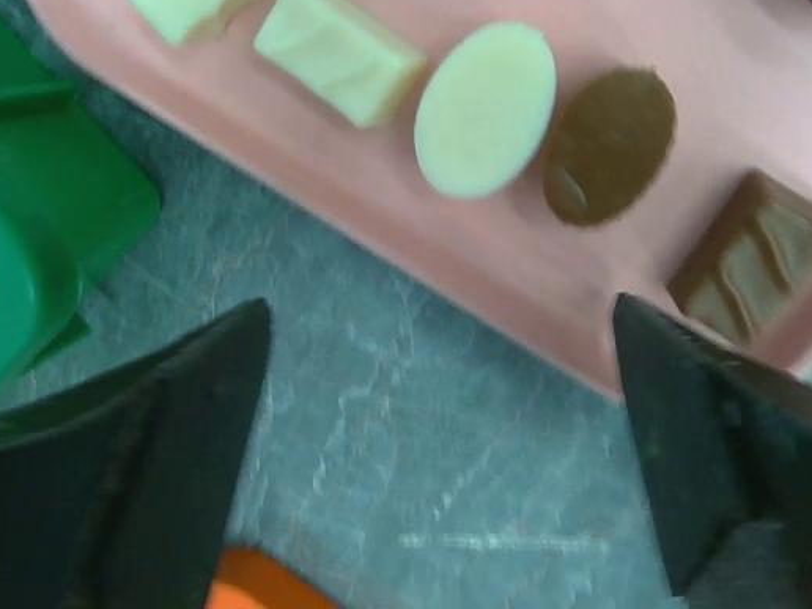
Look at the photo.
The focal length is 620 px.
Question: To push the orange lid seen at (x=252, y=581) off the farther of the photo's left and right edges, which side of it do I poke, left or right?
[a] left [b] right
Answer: a

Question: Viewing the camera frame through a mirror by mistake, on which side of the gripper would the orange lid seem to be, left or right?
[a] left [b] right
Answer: b

